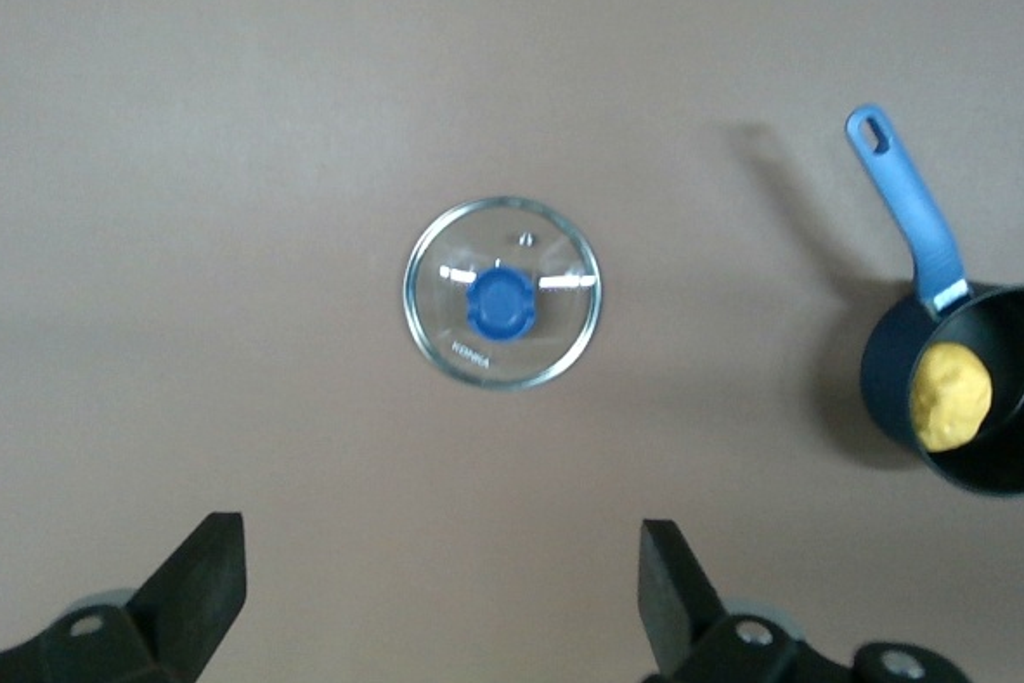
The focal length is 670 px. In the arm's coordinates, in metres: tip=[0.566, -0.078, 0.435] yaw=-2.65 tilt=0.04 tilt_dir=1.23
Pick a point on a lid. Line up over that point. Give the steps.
Lid: pixel (501, 295)
Going straight down, the gripper lands at: (485, 328)
Gap right in the picture ≈ 0.013 m
Gap up in the picture ≈ 0.027 m
Picture right, in the arm's axes = (cos(yaw), sin(yaw)) = (cos(-2.65), sin(-2.65)) = (-0.882, -0.472)
Picture up, in the arm's axes = (-sin(yaw), cos(yaw)) = (0.472, -0.882)
Move = gap right × picture right + gap up × picture up = 0.013 × (-0.882, -0.472) + 0.027 × (0.472, -0.882) = (0.001, -0.030) m
New position = tip + move = (0.566, -0.078) + (0.001, -0.030) = (0.567, -0.108) m
Distance to move = √(0.001² + (-0.030)²) = 0.030 m
Already lined up (within 0.02 m)? 0.030 ≥ 0.02, so no
